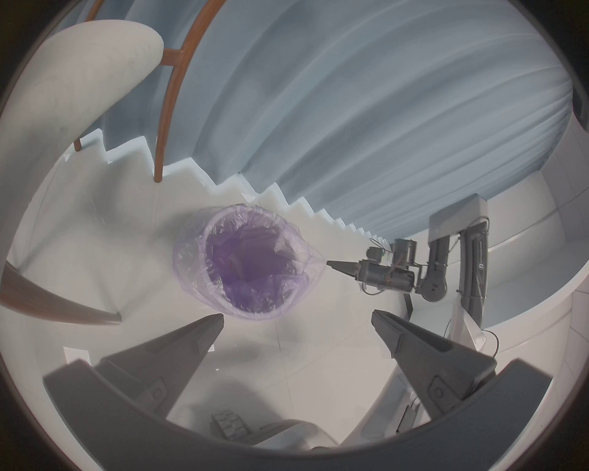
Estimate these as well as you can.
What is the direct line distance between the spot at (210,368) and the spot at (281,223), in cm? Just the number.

44.7

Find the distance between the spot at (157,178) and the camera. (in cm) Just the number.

38.6

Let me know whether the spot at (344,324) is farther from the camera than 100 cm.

No

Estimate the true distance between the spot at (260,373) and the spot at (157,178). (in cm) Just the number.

71.1

